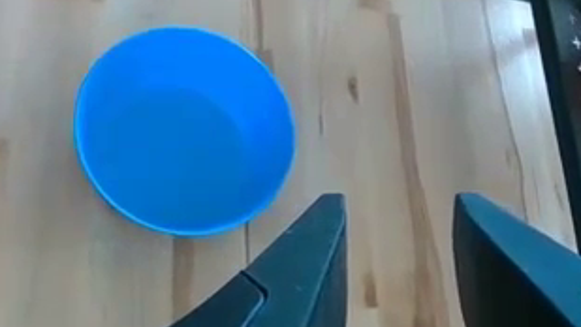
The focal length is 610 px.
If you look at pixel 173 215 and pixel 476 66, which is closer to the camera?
pixel 173 215

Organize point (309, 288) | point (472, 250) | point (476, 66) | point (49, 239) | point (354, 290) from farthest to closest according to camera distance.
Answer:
point (476, 66) → point (354, 290) → point (49, 239) → point (472, 250) → point (309, 288)

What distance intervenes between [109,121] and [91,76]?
0.05m

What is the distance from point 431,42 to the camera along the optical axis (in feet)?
1.59

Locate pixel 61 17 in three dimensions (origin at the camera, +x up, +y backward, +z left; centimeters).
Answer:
(8.8, -37.7, 13.6)

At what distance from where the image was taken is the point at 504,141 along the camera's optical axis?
485 millimetres

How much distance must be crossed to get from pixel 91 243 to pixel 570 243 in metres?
0.36

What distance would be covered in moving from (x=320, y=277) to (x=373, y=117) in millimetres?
376

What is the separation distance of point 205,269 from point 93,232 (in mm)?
66

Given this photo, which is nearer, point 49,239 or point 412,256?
point 49,239

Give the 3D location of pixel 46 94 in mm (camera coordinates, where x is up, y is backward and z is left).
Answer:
(40, -362, 138)

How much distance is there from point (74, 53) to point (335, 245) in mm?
328

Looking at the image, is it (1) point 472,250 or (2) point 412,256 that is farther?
(2) point 412,256

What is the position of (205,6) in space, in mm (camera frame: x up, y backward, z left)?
(107, -416, 56)

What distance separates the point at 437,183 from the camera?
1.469 ft

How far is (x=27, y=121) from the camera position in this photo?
13.95 inches

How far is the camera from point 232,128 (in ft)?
1.29

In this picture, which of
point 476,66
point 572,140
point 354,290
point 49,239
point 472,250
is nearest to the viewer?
point 472,250

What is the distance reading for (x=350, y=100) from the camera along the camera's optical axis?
1.444ft

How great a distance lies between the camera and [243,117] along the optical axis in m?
0.39

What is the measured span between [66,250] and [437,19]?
32.9 cm

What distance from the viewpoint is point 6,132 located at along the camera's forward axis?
1.145 feet

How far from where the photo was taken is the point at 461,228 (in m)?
0.10
